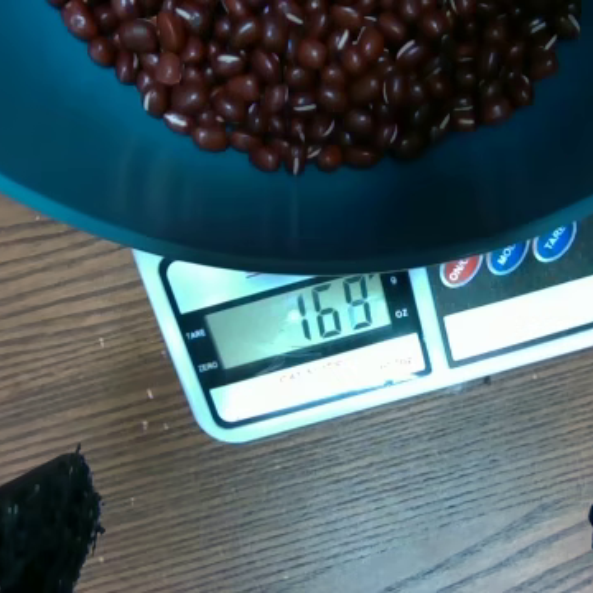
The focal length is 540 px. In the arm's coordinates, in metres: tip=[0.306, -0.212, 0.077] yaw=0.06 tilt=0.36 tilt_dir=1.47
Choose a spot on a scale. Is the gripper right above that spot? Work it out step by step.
Scale: pixel (300, 348)
Where the gripper would land: (343, 385)
Error right in the picture: about -0.012 m
Error up in the picture: about 0.012 m
Picture right, in the arm's axes = (cos(yaw), sin(yaw)) = (cos(0.06), sin(0.06)) = (0.998, 0.060)
Picture up, in the arm's axes = (-sin(yaw), cos(yaw)) = (-0.060, 0.998)
Move = error right * picture right + error up * picture up = -0.012 * (0.998, 0.060) + 0.012 * (-0.060, 0.998) = (-0.013, 0.011) m
Target = tip + move = (0.306, -0.212) + (-0.013, 0.011) = (0.293, -0.201) m
Length of the move = sqrt((-0.013)^2 + 0.011^2) = 0.017 m
Lined up (within 0.02 m)? 0.017 < 0.02, so yes
